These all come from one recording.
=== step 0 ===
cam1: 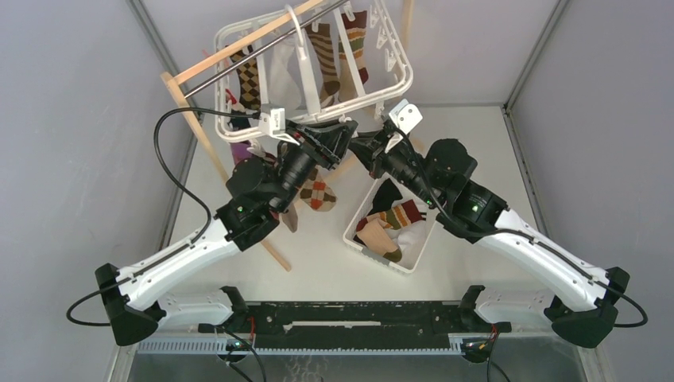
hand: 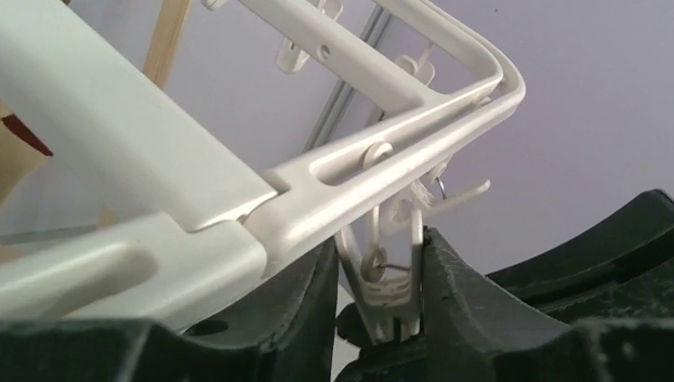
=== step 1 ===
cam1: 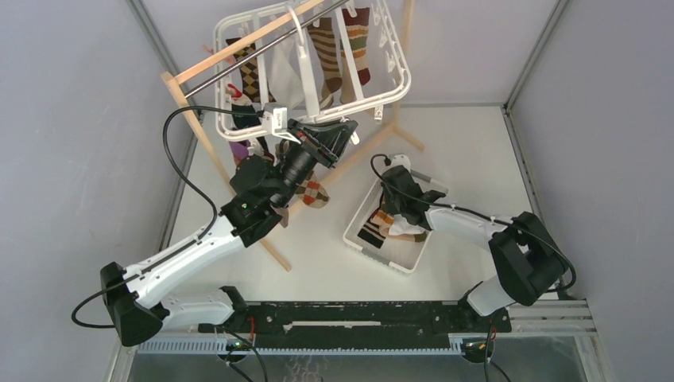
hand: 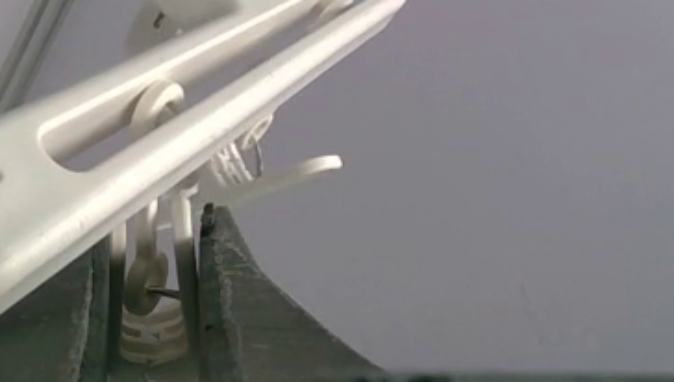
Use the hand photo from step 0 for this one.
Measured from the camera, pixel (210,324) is 7.8 centimetres away.
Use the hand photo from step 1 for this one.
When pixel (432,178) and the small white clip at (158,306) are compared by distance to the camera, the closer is the small white clip at (158,306).
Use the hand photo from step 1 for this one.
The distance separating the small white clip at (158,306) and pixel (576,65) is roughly 64.6 centimetres.
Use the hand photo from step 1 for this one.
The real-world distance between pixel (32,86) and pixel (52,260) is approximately 88.7 centimetres.
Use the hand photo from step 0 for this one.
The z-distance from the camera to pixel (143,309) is 8.8 centimetres.
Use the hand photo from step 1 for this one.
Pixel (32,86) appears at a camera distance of 89.6 centimetres.
